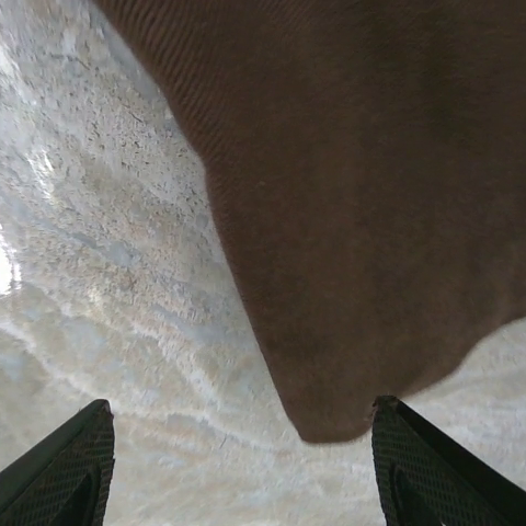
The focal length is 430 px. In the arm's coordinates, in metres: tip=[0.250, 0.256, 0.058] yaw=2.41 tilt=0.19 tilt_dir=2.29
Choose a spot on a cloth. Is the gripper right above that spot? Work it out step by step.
Cloth: at (395, 186)
Where the gripper would land: (210, 297)
Offset right in the image ~ 0.050 m
Offset up in the image ~ 0.038 m
Image right, in the arm's axes = (cos(yaw), sin(yaw)) = (cos(2.41), sin(2.41)) = (-0.744, 0.668)
Image up, in the arm's axes = (-sin(yaw), cos(yaw)) = (-0.668, -0.744)
Move = offset right * image right + offset up * image up = 0.050 * (-0.744, 0.668) + 0.038 * (-0.668, -0.744) = (-0.063, 0.005) m
Target = tip + move = (0.250, 0.256) + (-0.063, 0.005) = (0.187, 0.261) m
Distance to move = sqrt((-0.063)**2 + 0.005**2) = 0.063 m
Lined up (within 0.02 m)? 0.063 >= 0.02, so no
